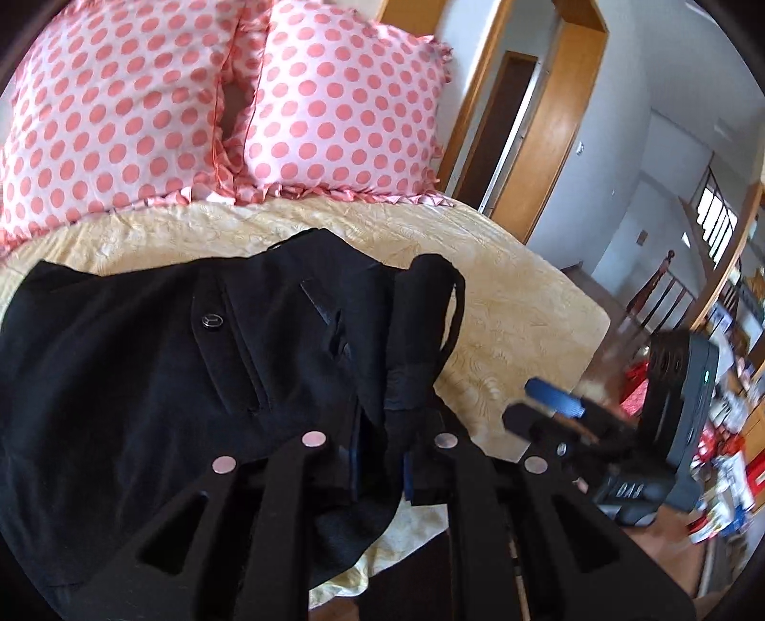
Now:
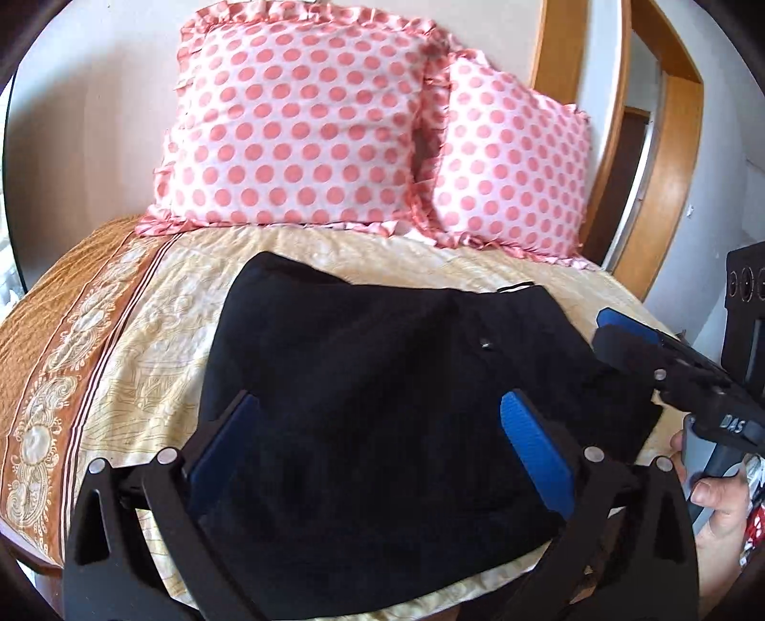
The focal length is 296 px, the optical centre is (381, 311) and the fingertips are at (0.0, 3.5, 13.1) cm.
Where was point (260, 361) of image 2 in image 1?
[4, 388]
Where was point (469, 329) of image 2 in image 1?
[196, 306]
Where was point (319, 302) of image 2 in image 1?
[60, 308]
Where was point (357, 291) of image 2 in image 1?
[97, 285]
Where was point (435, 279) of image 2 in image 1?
[217, 245]
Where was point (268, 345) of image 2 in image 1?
[16, 367]
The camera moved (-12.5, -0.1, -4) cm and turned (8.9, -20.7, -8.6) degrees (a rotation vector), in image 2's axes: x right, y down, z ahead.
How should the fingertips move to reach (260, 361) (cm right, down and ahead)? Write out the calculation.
Match in image 1: (4, 388)
Lens distortion: too large to triangulate
Depth ≈ 18.1 cm
Right of the camera ≈ -8.0 cm
Down from the camera ≈ 3.3 cm
Offset = (right, down, depth) − fingertips = (-8.0, 3.3, 18.1) − (0.0, 3.5, 13.1) = (-8.0, -0.2, 5.0) cm
If I closed now, would that point be between the fingertips? no
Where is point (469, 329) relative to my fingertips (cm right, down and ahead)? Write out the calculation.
Match in image 1: (196, 306)
Lens distortion: too large to triangulate
Depth ≈ 25.0 cm
Right of the camera ≈ 7.7 cm
Down from the camera ≈ 1.6 cm
Offset = (right, down, depth) − fingertips = (7.7, 1.6, 25.0) − (0.0, 3.5, 13.1) = (7.7, -1.9, 11.9) cm
If I closed now, would that point be between the fingertips? no
